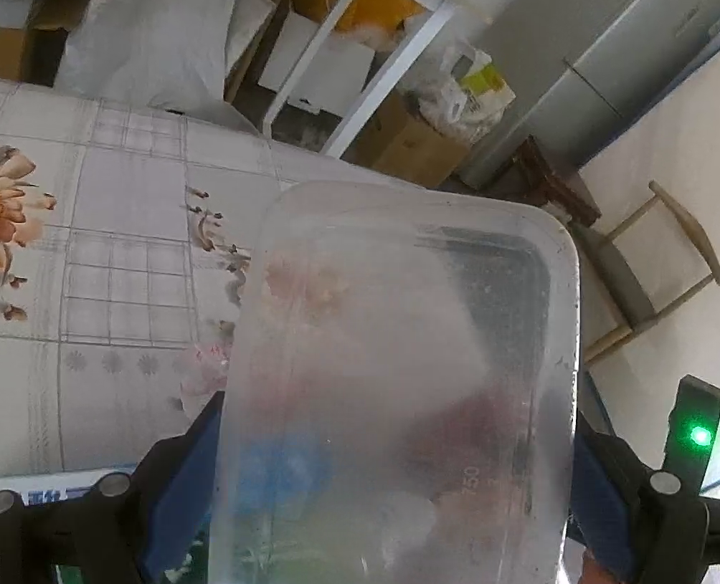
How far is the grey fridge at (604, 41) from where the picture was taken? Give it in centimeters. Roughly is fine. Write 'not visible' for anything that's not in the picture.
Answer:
134 centimetres.
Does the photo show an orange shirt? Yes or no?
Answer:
No.
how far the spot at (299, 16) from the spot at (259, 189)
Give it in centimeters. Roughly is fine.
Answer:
124 centimetres.
